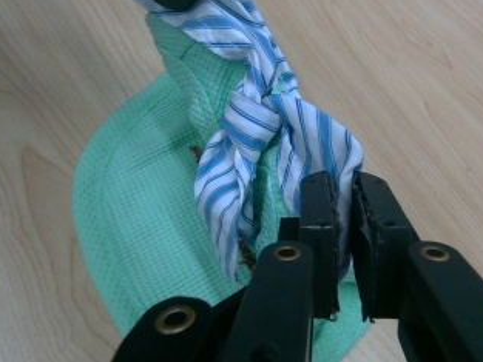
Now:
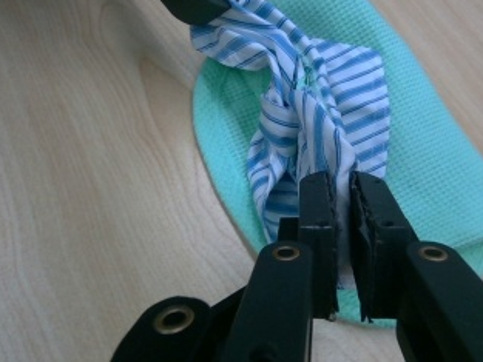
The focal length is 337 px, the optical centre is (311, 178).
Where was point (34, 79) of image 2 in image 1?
out of view
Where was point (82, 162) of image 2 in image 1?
out of view
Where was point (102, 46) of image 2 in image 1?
out of view
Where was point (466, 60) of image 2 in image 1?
[370, 117]
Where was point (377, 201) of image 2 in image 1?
on the gripper
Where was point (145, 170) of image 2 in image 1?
[15, 272]
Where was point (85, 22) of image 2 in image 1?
out of view
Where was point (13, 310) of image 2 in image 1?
out of view
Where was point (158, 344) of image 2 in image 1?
on the gripper
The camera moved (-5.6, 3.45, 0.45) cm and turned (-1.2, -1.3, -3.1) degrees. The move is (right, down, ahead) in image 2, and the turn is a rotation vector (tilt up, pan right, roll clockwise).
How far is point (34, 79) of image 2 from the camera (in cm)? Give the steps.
Same point in image 1: out of view, so can't triangulate
Depth by eye ≈ 15.1 cm
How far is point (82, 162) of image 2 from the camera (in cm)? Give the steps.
Same point in image 1: out of view, so can't triangulate
Depth by eye ≈ 13.9 cm
